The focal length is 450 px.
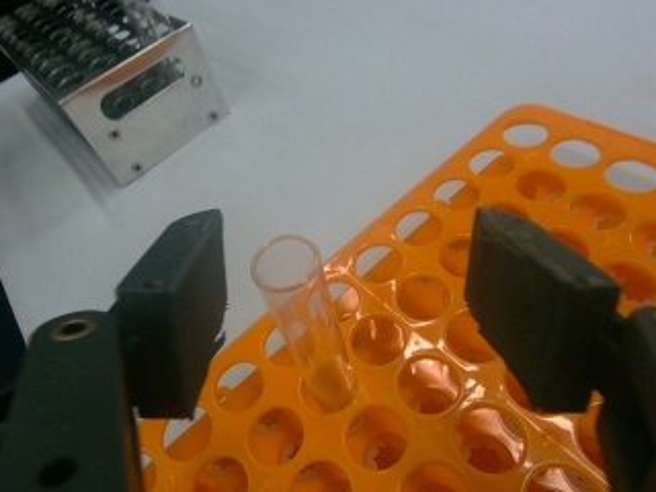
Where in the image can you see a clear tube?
(296, 298)

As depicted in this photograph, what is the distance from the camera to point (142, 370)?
7.3 cm

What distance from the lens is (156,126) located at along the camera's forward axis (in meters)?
0.316

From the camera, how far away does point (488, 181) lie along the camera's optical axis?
0.183 meters

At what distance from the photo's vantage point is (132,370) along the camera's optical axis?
0.072 metres

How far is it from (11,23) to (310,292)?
0.467 metres

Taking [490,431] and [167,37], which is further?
[167,37]

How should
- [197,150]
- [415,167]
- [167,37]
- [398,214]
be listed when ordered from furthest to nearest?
[197,150]
[167,37]
[415,167]
[398,214]

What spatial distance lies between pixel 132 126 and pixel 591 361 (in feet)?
1.016

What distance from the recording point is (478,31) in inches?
13.41

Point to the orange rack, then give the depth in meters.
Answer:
[599,206], 0.166 meters

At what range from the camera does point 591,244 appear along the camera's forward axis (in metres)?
0.155

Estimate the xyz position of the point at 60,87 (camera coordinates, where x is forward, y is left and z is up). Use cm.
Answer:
(28.3, 17.4, 10.4)

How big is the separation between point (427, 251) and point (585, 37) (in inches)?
9.54

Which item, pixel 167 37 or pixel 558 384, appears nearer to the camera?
pixel 558 384

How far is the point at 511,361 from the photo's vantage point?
86mm

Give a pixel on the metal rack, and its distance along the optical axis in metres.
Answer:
(117, 70), 0.282 metres

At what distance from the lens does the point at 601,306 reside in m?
0.070

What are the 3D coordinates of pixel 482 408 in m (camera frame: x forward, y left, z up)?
(0.132, -0.045, -0.048)

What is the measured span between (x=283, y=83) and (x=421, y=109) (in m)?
0.123
